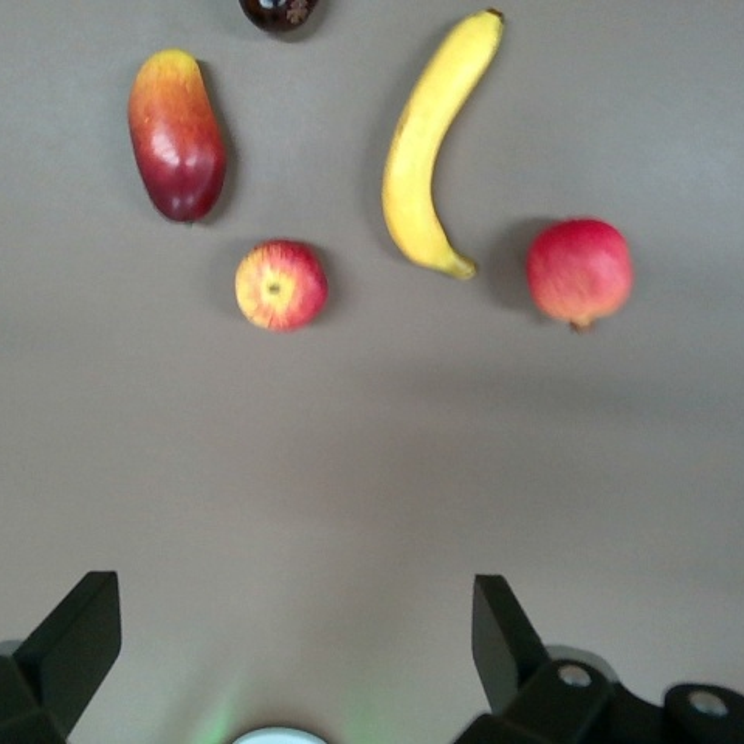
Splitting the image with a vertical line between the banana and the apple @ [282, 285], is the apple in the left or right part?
left
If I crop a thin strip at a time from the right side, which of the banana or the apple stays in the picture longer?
the apple
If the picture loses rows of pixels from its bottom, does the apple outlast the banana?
no
